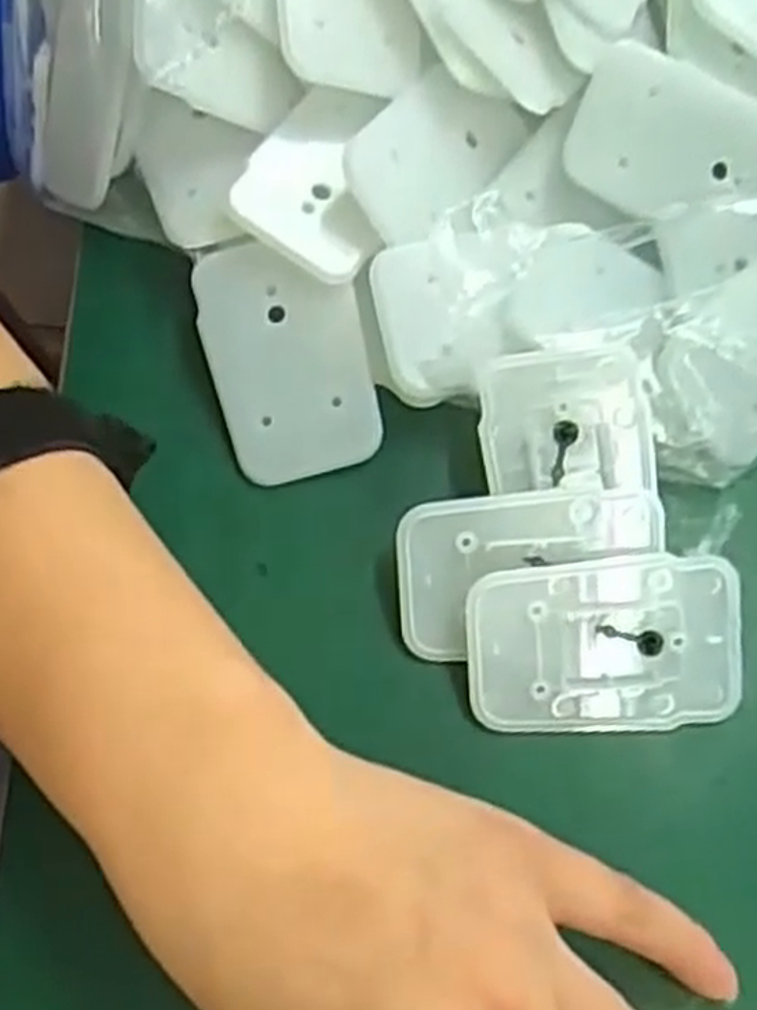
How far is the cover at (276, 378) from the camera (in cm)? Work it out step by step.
Edges: (248, 239), (309, 480)
Real span ≈ 7.1 cm
Span in pixels = sqrt((309 - 248)^2 + (480 - 239)^2) = 249 px
Focal length ≈ 1080 px
Distance = focal length * real span / span in pixels = 1080 * 7.1 / 249 = 30.8 cm
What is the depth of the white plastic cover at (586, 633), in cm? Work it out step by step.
Edges: (466, 649), (741, 640)
Real span ≈ 7.1 cm
Span in pixels = sqrt((741 - 466)^2 + (649 - 640)^2) = 275 px
Distance = focal length * real span / span in pixels = 1080 * 7.1 / 275 = 27.9 cm
